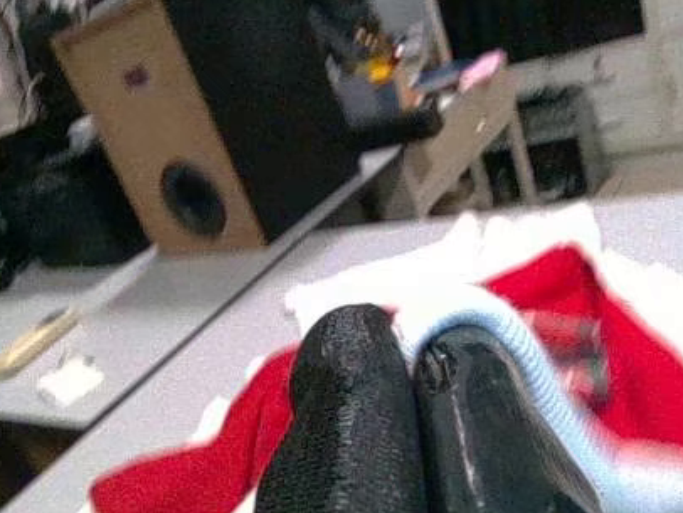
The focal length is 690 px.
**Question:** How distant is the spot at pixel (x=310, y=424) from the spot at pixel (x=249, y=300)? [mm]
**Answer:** around 714 millimeters

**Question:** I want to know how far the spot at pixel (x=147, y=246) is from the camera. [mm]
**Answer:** around 1088 millimeters

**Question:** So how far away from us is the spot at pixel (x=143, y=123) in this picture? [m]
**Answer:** around 0.917 meters

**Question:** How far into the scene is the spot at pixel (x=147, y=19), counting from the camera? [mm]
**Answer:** around 821 millimeters

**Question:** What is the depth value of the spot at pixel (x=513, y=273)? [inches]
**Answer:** around 18.2 inches

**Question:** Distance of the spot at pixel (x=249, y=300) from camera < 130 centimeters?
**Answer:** yep

